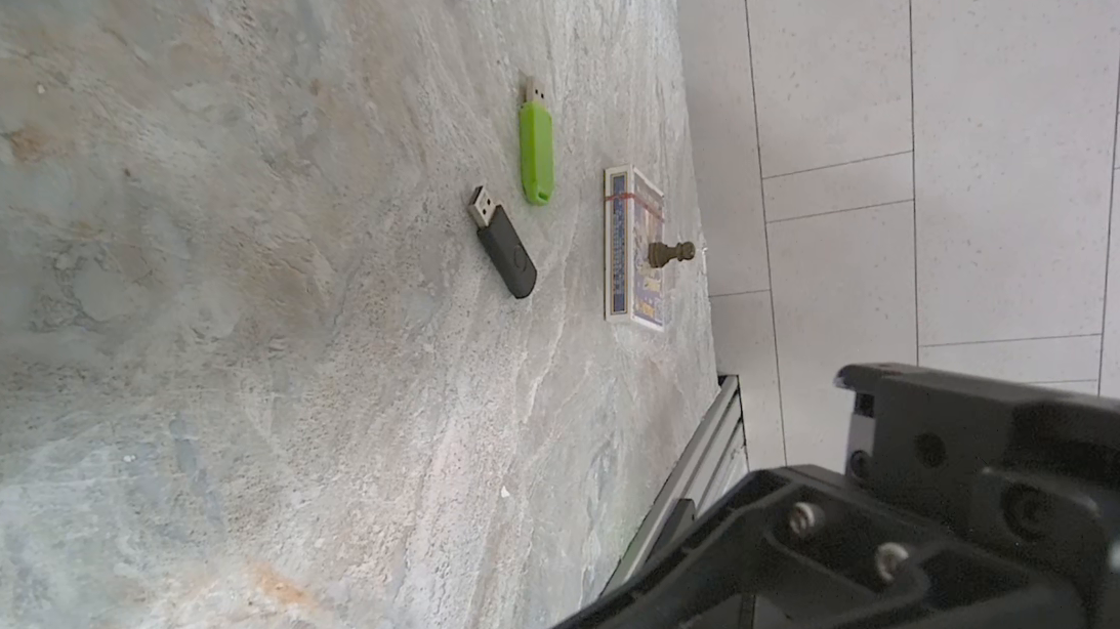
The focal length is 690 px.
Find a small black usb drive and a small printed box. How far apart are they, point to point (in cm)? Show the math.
Small black usb drive: at (491, 222), depth ≈ 29.3 cm
Small printed box: at (634, 201), depth ≈ 40.8 cm
Gap in the image plane ≈ 8.8 cm
Depth gap = 40.8 - 29.3 = 11.5 cm
Distance = √(gap in the image plane² + depth gap²) = √(8.8² + 11.5²) = 14.5 cm
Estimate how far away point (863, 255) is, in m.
0.618
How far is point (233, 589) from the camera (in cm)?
18.6
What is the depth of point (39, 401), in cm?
14.5
